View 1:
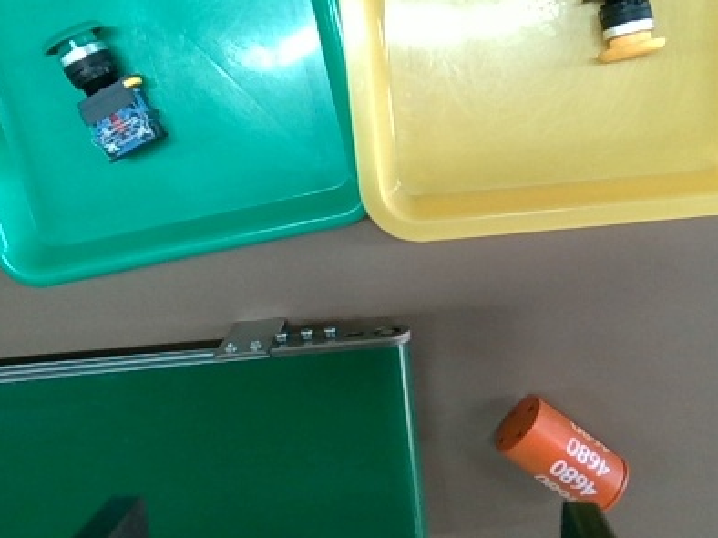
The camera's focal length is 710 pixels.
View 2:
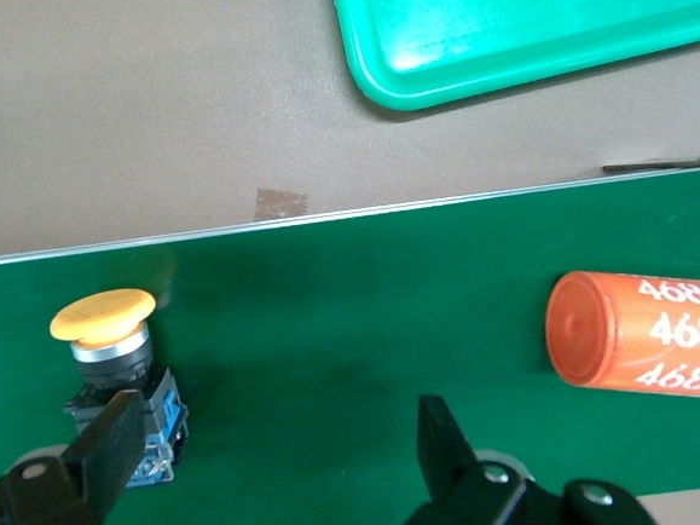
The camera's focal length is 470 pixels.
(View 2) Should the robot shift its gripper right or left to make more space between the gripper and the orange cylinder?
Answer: left
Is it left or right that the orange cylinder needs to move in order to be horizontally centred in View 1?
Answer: left
